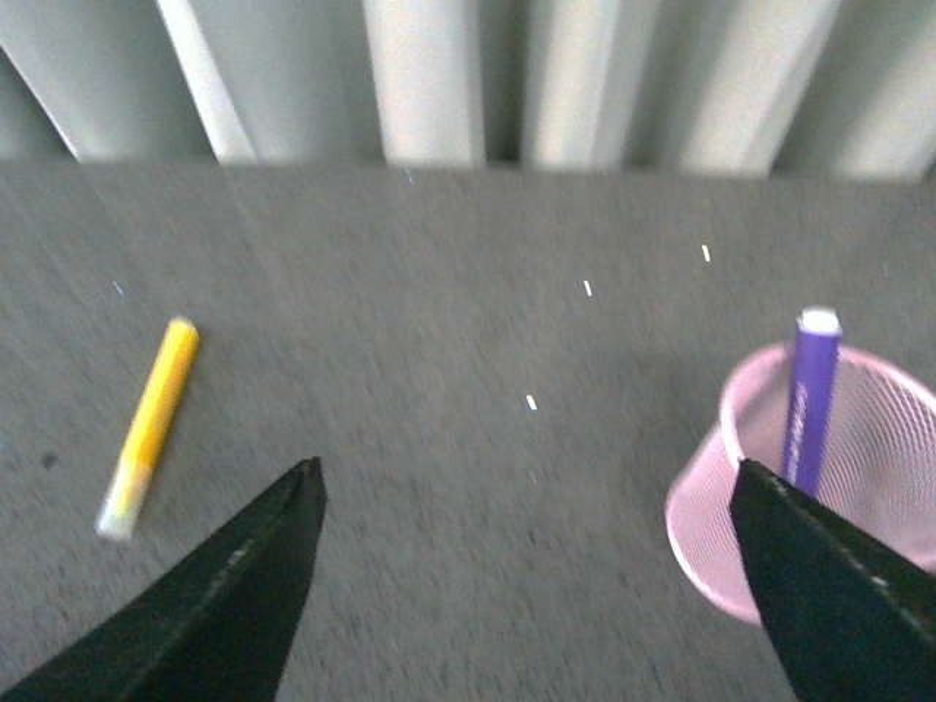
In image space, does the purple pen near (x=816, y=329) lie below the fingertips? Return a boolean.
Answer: False
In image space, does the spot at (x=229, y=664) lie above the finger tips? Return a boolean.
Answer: False
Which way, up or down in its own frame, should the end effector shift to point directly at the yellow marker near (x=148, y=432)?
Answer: Down
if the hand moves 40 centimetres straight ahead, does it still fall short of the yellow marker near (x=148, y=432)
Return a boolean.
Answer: False
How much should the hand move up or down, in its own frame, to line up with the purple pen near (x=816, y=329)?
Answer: 2.7 centimetres down
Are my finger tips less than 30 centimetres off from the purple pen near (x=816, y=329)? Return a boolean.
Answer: True
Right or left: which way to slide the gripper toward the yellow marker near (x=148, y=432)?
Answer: Left
